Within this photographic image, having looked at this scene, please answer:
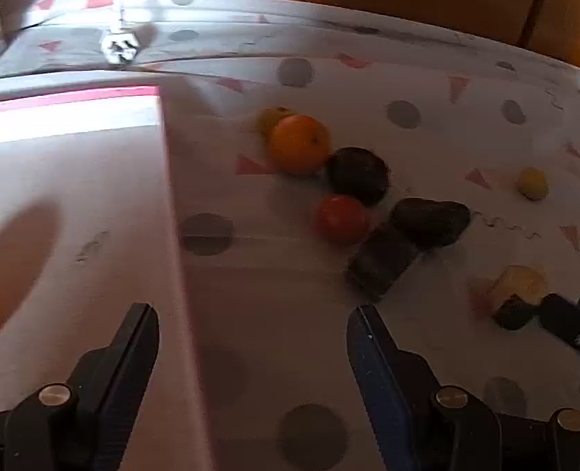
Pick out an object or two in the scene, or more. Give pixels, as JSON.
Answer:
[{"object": "pink-rimmed tray", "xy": [165, 218]}]

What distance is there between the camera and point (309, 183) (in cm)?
27.7

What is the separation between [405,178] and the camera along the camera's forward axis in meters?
0.305

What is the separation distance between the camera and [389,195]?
0.288m

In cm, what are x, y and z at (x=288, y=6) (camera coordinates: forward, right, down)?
(43.3, 0.3, -25.7)

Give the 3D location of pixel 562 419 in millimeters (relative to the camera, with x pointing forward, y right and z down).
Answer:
(69, 57, 39)

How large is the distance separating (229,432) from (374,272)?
0.101m

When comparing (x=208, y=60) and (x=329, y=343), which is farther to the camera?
(x=208, y=60)

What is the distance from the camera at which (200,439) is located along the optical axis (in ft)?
0.505

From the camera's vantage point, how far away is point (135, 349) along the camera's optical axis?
9.6 centimetres

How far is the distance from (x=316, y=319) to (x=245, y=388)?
5.1 centimetres

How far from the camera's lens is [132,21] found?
0.400 m

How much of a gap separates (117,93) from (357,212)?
177 millimetres

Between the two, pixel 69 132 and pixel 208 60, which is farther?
pixel 208 60

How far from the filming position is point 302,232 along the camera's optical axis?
0.246m

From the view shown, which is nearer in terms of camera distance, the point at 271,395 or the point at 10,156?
the point at 271,395

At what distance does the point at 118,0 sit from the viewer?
1.016 ft

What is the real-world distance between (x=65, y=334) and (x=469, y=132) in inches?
14.10
